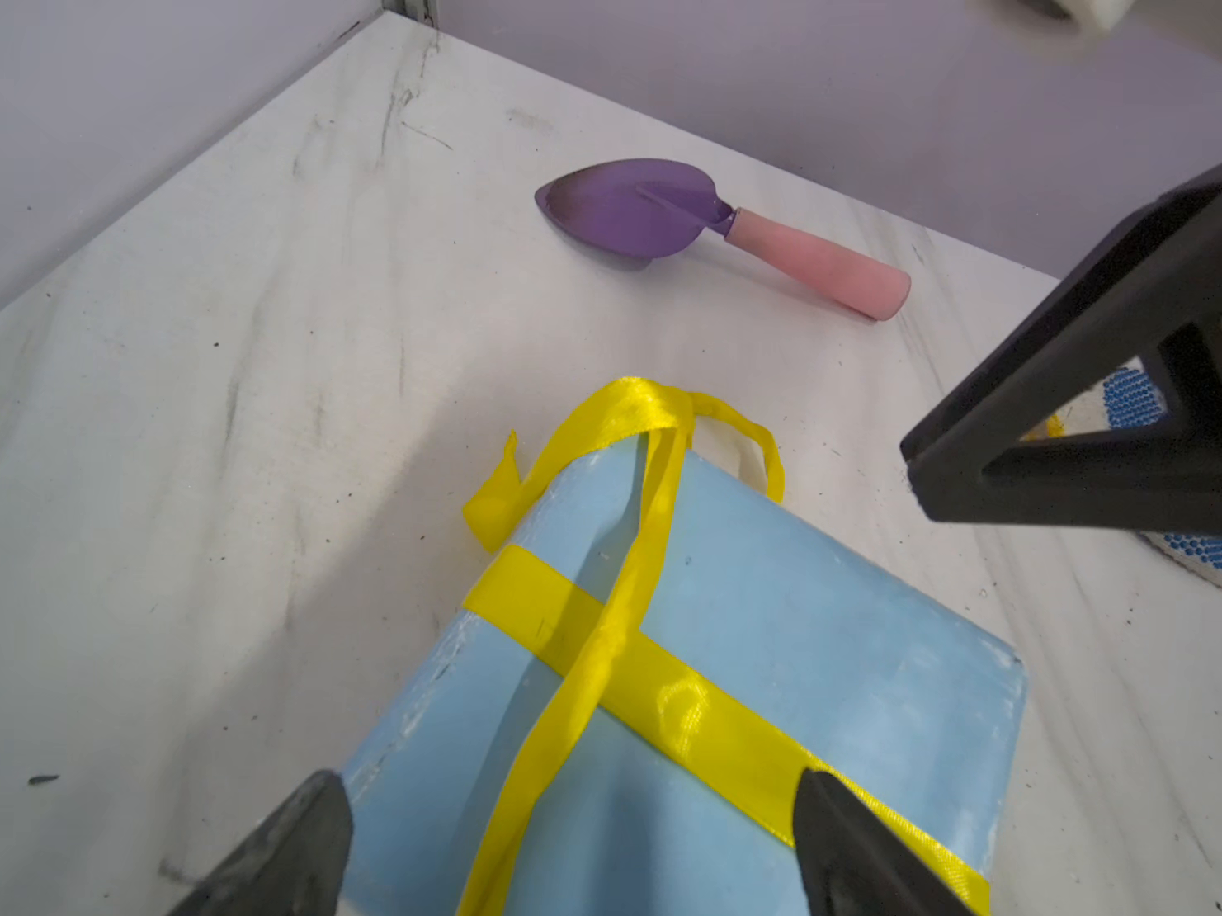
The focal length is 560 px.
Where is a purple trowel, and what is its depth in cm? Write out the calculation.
Location: (635, 208)
Edge pixels: (550, 183), (906, 273)
Size in pixels = √((906 - 550)² + (273 - 183)²) = 367 px
Real size ≈ 20.5 cm
Depth = focal length · real size / size in pixels = 560 · 20.5 / 367 = 31.3 cm
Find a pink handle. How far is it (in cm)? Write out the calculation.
Location: (834, 270)
Edge pixels: (731, 225), (903, 301)
Size in pixels = √((903 - 731)² + (301 - 225)²) = 188 px
Real size ≈ 10.0 cm
Depth = focal length · real size / size in pixels = 560 · 10.0 / 188 = 29.8 cm
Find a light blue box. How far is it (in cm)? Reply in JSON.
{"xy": [658, 892], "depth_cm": 11.4}
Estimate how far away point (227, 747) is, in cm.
18.3
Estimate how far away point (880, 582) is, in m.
0.152
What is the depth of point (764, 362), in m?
0.293
